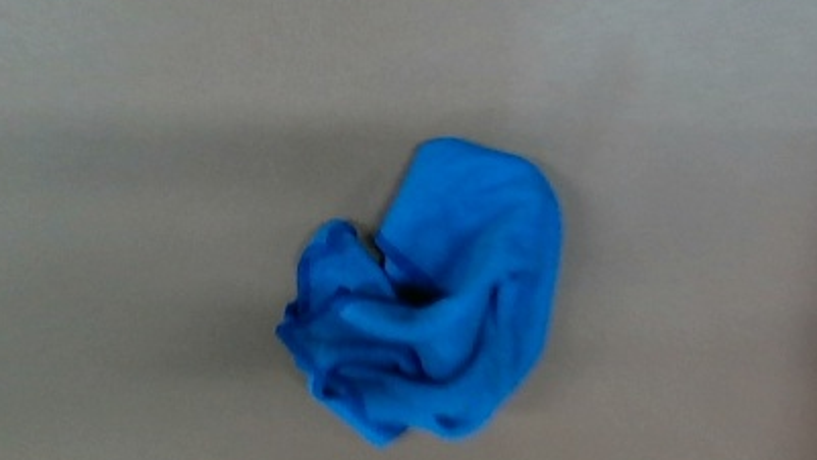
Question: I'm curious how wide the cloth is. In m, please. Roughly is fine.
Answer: around 0.09 metres

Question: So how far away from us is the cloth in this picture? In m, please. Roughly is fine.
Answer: around 0.33 metres

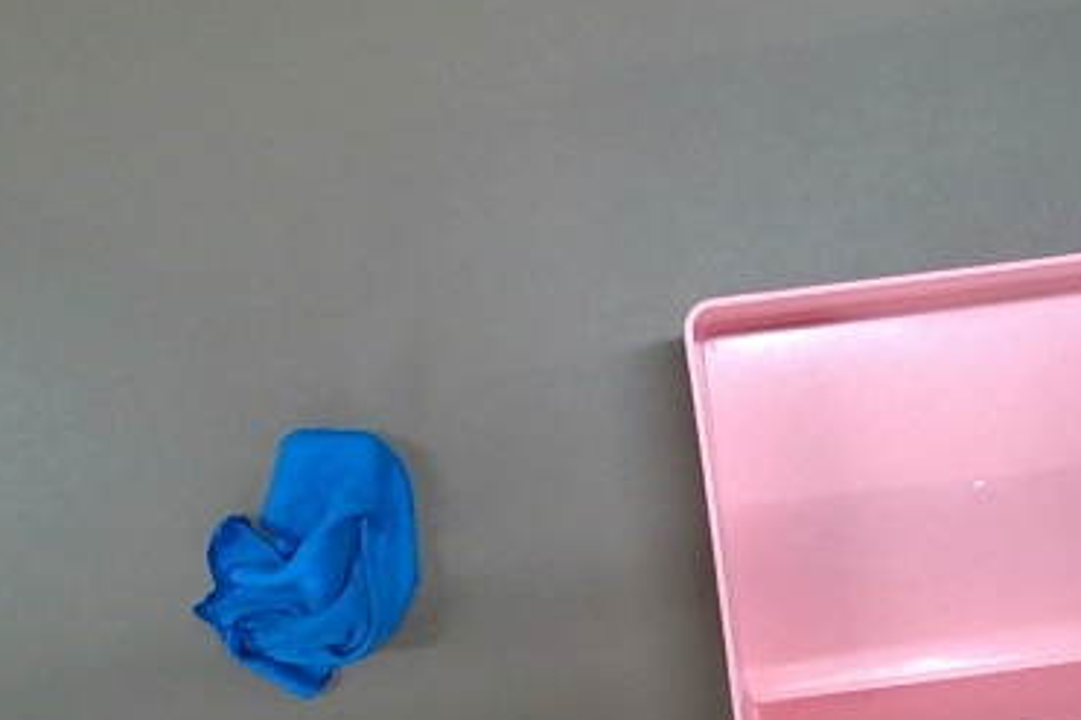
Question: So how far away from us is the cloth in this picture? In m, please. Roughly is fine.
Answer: around 0.60 metres

